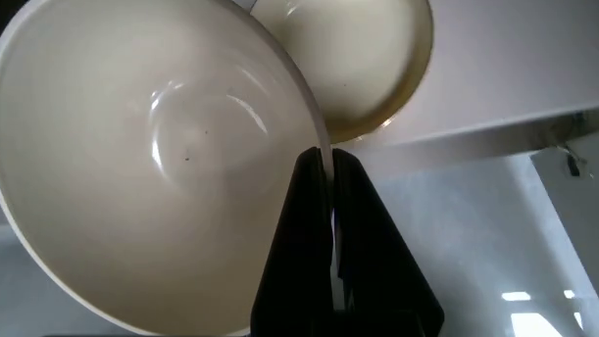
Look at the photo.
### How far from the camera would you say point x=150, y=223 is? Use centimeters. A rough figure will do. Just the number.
18

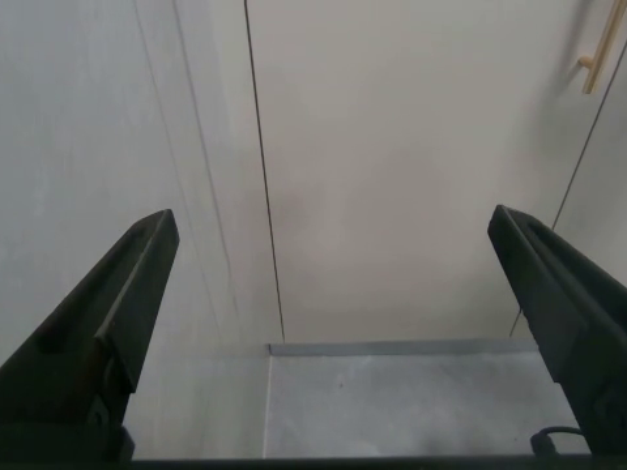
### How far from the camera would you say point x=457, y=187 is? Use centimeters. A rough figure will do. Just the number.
57

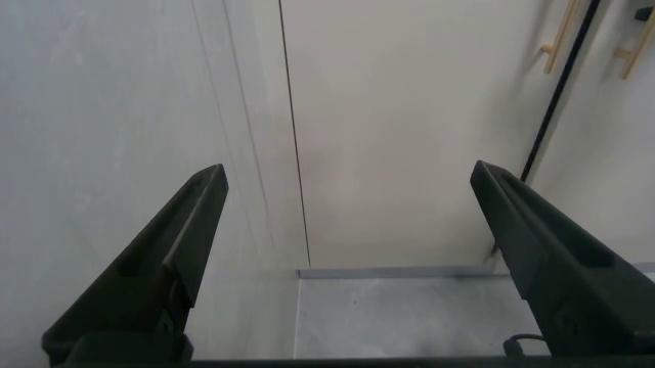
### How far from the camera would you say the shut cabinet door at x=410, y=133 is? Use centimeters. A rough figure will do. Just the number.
54

